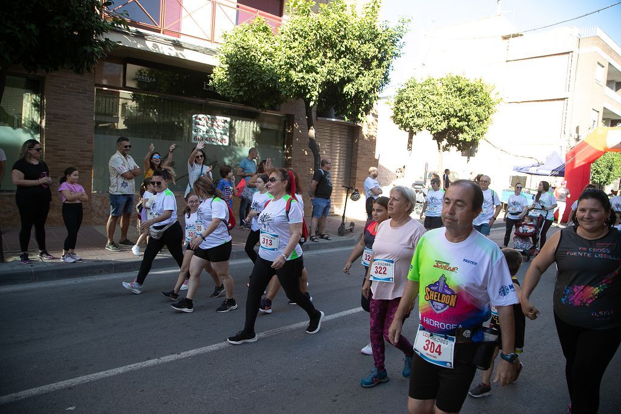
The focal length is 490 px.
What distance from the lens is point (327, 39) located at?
11.2 meters

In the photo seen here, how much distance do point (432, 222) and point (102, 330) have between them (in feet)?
24.2

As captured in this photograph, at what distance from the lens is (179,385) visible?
3941mm

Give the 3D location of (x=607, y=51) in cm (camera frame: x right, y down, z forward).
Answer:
(2085, -1092, 3409)

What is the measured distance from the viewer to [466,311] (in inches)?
105

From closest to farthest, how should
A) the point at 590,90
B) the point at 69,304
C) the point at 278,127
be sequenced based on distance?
the point at 69,304, the point at 278,127, the point at 590,90

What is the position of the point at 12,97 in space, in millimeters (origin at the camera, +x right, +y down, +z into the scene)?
(-6304, -2321, 10289)

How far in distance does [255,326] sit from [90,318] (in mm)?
1862

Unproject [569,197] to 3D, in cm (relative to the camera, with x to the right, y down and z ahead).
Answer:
(1066, -37, 2005)

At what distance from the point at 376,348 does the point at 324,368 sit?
24.1 inches

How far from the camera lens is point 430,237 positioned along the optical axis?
2896 mm

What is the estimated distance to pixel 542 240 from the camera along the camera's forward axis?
36.2 ft

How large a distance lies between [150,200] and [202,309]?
179 cm

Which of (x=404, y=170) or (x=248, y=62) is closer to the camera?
(x=248, y=62)

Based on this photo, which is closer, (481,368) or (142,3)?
(481,368)

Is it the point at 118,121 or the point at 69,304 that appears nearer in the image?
the point at 69,304

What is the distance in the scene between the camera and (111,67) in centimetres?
1148

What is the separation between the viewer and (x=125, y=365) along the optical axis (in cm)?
428

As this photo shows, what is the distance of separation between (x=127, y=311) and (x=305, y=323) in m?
2.14

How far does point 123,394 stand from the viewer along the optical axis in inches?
148

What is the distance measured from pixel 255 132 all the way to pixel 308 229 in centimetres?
375

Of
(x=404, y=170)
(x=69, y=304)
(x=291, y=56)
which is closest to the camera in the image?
(x=69, y=304)

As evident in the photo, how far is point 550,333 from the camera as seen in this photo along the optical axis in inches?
232
